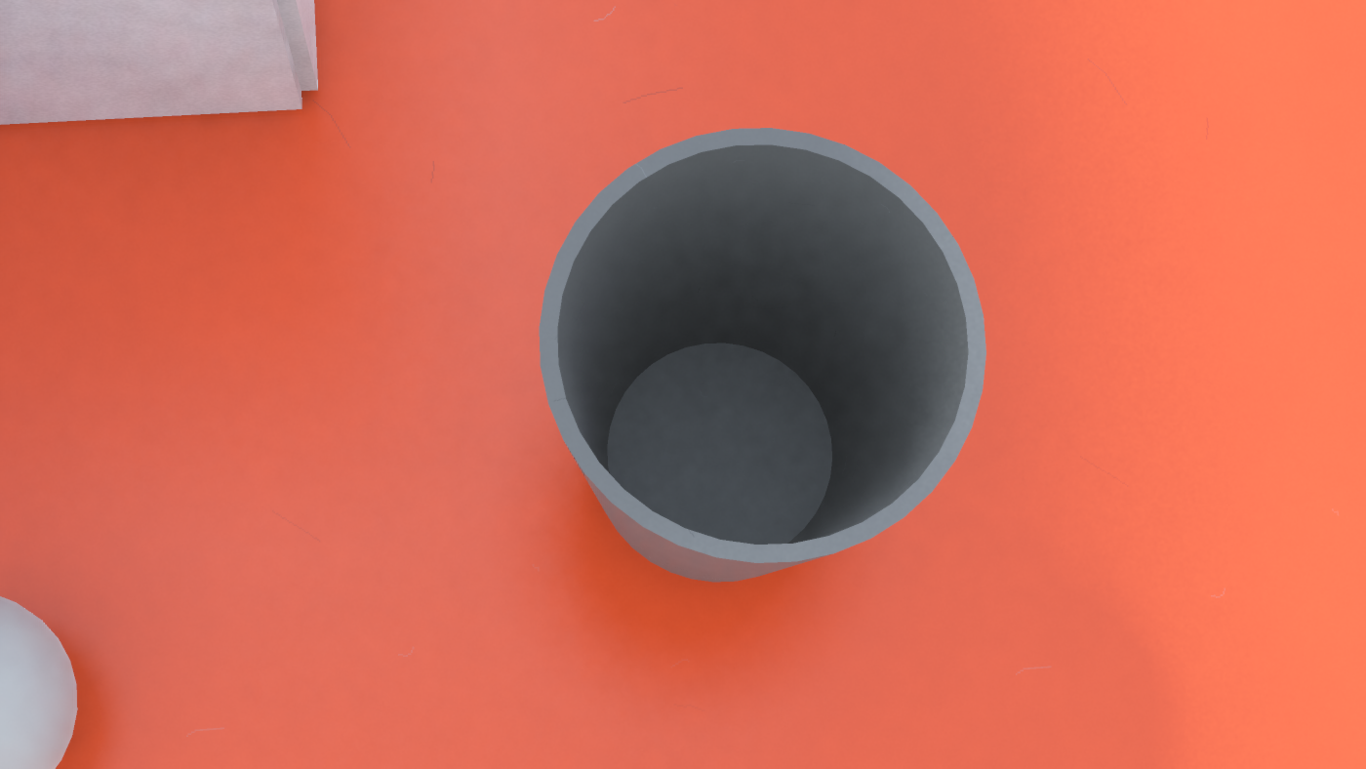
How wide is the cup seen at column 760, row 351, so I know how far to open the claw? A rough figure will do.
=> 73 millimetres or so.
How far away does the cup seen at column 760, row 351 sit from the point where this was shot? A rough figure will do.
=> 481 millimetres.
